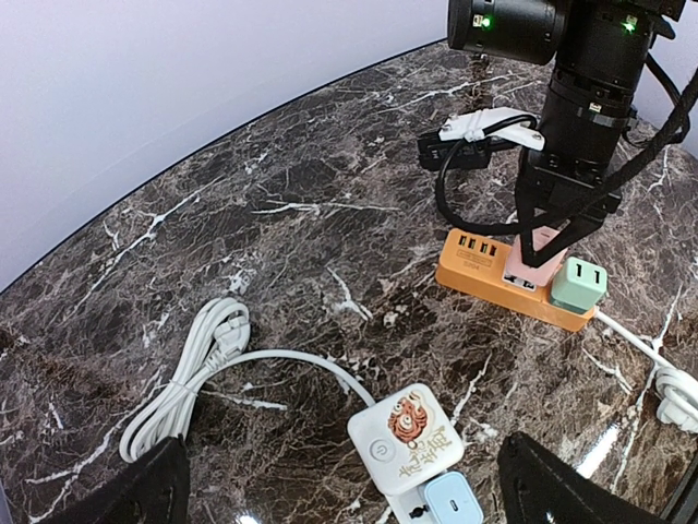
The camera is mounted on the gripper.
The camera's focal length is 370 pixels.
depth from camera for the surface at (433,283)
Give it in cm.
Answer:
35.7
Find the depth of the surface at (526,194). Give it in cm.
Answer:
22.2
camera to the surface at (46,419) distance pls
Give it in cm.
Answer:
30.4
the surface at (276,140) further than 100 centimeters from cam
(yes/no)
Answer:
No
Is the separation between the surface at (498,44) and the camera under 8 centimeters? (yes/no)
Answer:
No
